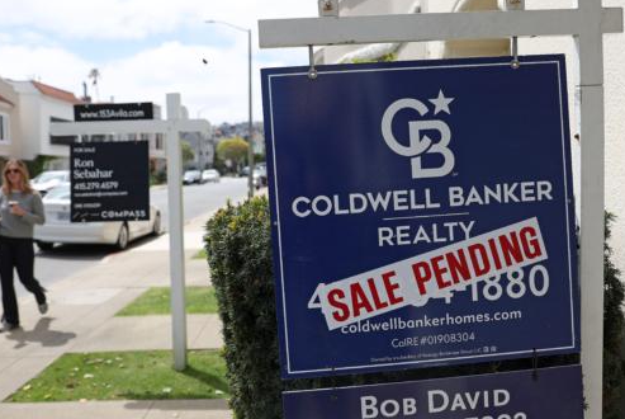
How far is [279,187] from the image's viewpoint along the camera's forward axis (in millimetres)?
2254

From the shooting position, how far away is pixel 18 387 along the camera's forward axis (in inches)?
214

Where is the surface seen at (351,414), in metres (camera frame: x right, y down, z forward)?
(0.13, 0.69, 2.32)

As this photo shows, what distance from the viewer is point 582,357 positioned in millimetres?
2409

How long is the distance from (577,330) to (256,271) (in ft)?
4.26

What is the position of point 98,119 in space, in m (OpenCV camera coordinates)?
(-1.89, -0.79, 6.05)

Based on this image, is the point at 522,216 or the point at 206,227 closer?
the point at 522,216

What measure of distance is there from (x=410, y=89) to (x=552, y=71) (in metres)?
0.50

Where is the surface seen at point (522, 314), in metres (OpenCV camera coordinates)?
(0.71, 0.35, 2.33)

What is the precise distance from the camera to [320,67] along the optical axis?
7.34 ft

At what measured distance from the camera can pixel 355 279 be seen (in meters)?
2.29

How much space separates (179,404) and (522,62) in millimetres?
3693

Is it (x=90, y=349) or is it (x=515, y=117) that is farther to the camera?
(x=90, y=349)

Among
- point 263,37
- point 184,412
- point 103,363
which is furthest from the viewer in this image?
point 103,363

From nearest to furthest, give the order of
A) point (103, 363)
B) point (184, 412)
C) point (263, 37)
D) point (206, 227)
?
point (263, 37), point (206, 227), point (184, 412), point (103, 363)

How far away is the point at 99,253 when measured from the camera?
571 inches

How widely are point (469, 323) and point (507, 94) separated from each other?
782 millimetres

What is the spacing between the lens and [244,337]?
2.98 m

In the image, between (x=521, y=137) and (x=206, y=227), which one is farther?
(x=206, y=227)

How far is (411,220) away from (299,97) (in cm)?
55

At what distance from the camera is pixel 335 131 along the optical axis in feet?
7.39

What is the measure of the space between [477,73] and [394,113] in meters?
0.32

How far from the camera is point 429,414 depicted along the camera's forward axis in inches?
92.1
